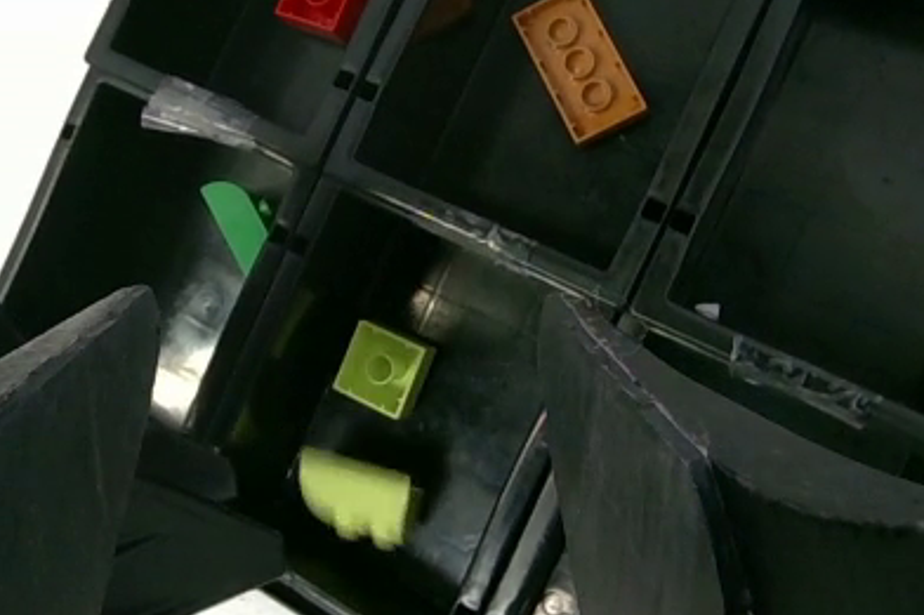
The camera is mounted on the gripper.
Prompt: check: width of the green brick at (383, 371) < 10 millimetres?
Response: nope

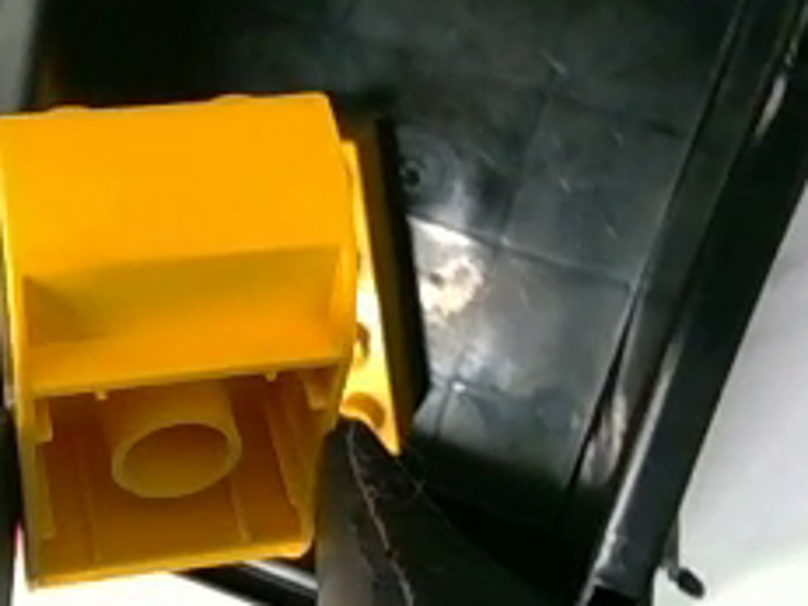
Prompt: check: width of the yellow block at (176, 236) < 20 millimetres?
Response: nope

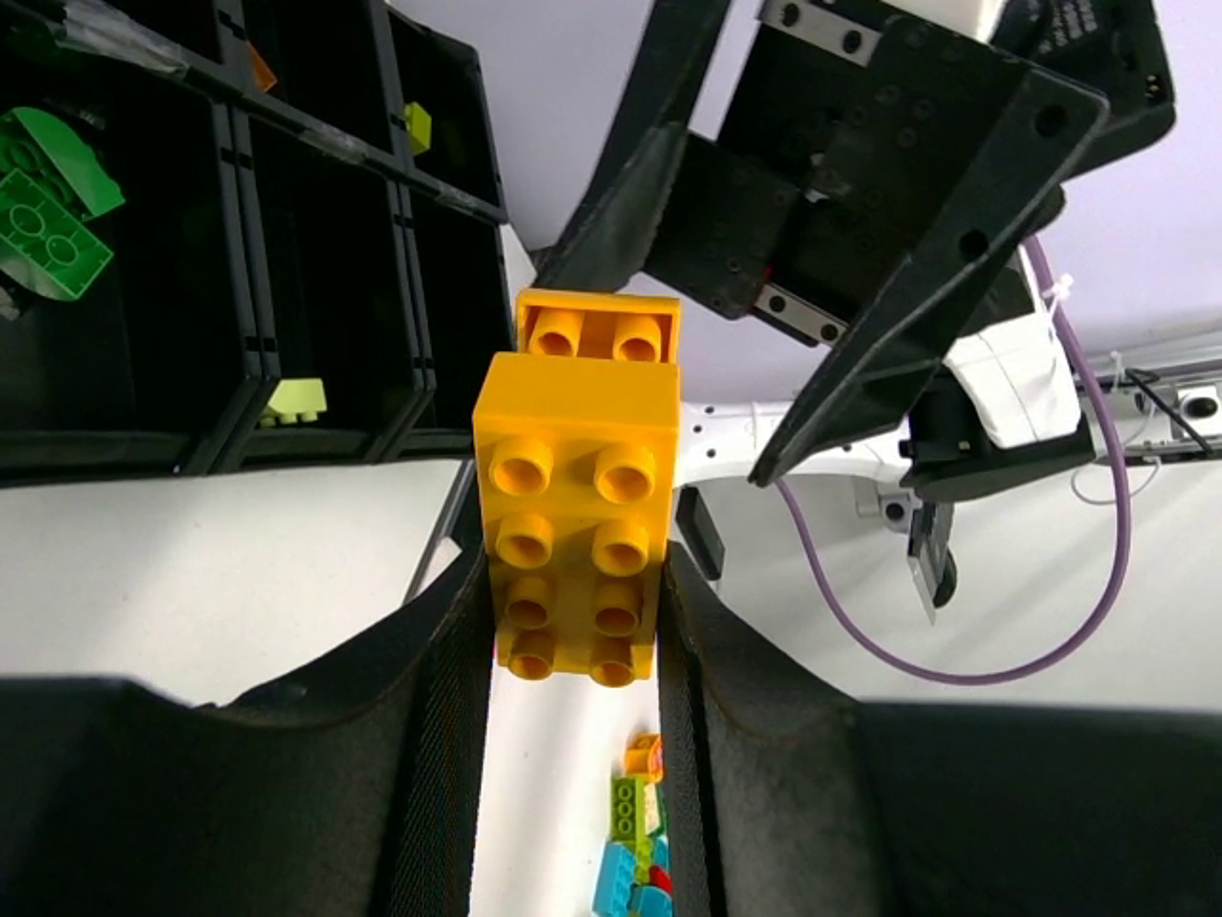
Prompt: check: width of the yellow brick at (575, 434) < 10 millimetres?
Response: nope

